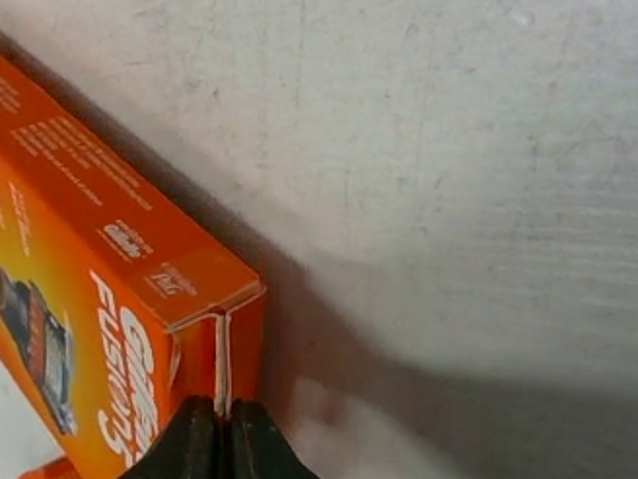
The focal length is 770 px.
* **the spot at (x=123, y=88) camera depth:** 189mm
* **sensor-to-spot at (x=240, y=246) distance:** 170mm
* **more remote of the spot at (x=111, y=57) and the spot at (x=333, y=135):** The spot at (x=111, y=57)
* **the spot at (x=345, y=100) vs the spot at (x=582, y=14) nearer camera:** The spot at (x=582, y=14)
* **depth at the spot at (x=349, y=41):** 131mm
